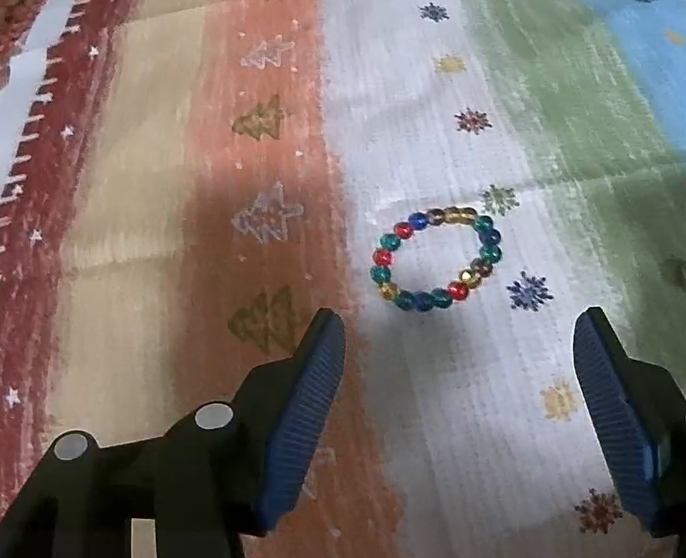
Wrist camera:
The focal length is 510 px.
What's the camera's distance to the striped cloth near 658,62? Tell me briefly.

0.304 meters, roughly.

From this vantage point, how far off is the spot at pixel 390,306? Answer in a sentence.

The camera is 0.256 meters from the spot at pixel 390,306.

Guess how far the spot at pixel 381,380 is from the lens. Tell me briefly.

About 0.240 meters from the camera.

how far away is the spot at pixel 109,393 from the camera in this shot
Tell me briefly.

Depth: 0.252 meters.

The spot at pixel 140,104 and the spot at pixel 492,327: which one is nearer to the camera? Answer in a sentence.

That would be the spot at pixel 492,327.

I want to know how far the spot at pixel 196,117 is from the camera. Answer in a sentence.

Its depth is about 0.329 meters.

Estimate the real-world distance between the spot at pixel 109,393 and the striped cloth near 658,62. Answer in a sentence.

They're about 0.428 meters apart.

Estimate how far from the lens the spot at pixel 383,550 is. Tell me briefly.

Depth: 0.202 meters.

